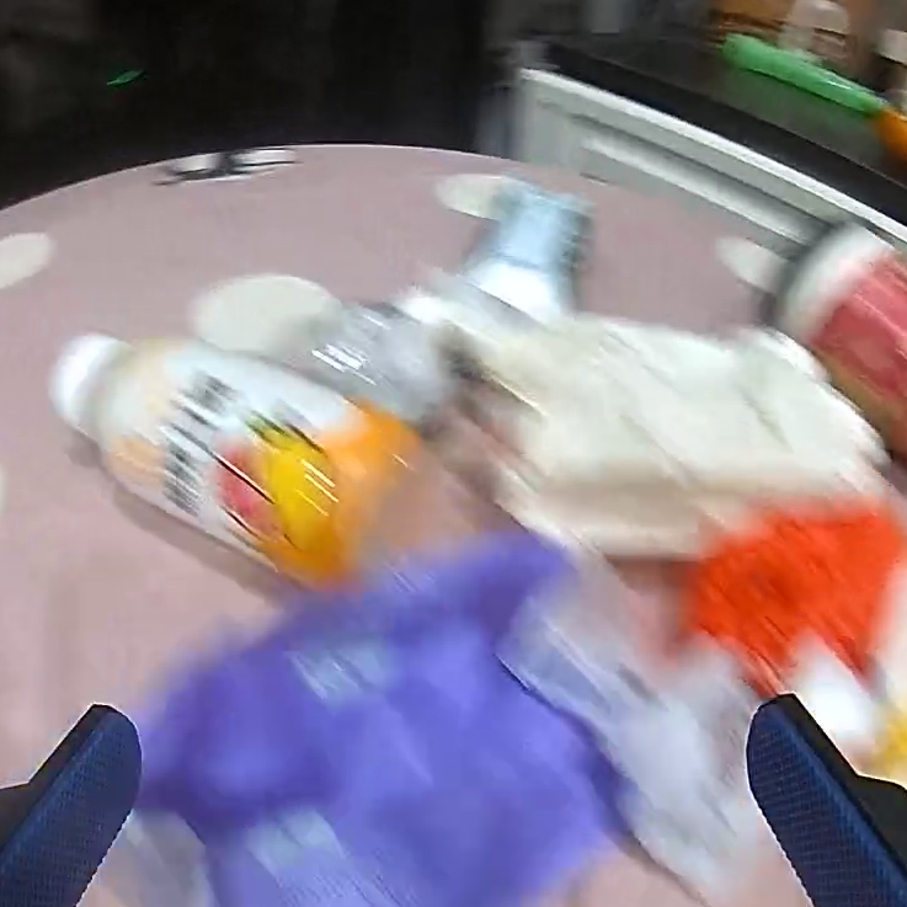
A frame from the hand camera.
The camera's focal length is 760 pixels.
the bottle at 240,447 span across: 5.8 centimetres
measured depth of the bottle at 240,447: 22.4 centimetres
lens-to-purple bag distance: 18.8 centimetres
